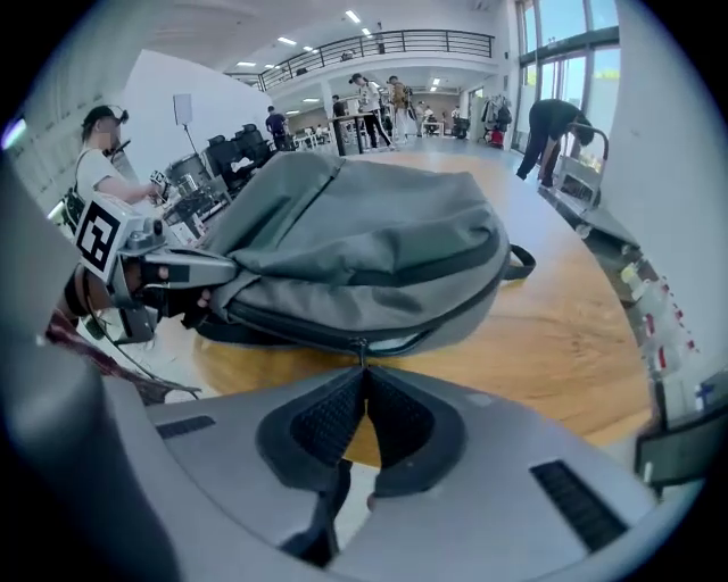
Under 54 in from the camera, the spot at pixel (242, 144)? no
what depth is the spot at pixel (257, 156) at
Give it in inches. around 88.7 in
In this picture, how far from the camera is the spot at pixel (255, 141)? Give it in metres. around 2.183 m
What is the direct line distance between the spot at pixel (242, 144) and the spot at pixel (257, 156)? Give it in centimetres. around 39.1 cm
